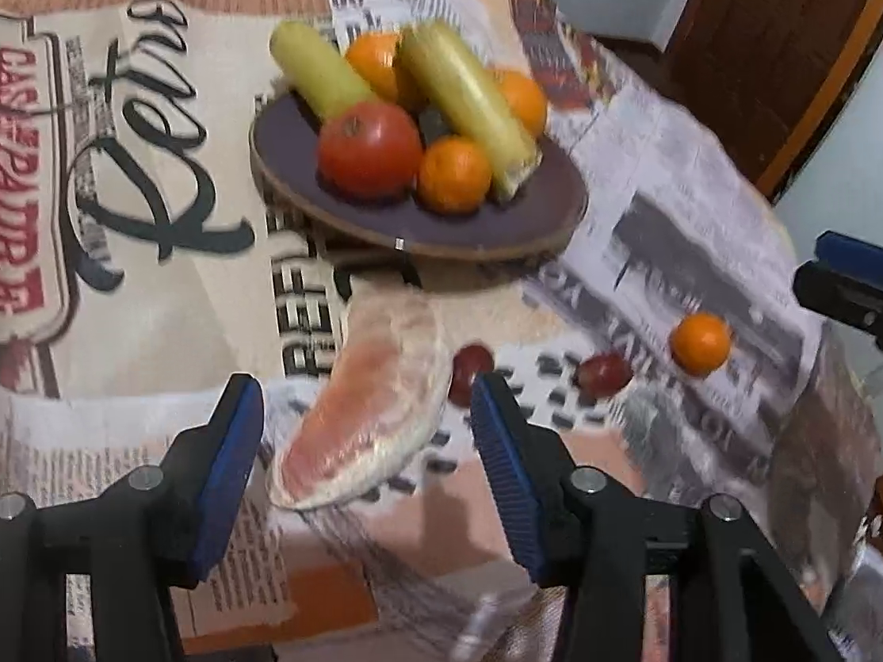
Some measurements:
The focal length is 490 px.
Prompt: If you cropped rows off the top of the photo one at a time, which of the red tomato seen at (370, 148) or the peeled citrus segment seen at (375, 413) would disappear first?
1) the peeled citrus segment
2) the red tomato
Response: 2

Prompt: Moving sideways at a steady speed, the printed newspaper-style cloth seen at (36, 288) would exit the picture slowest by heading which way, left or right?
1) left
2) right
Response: 2

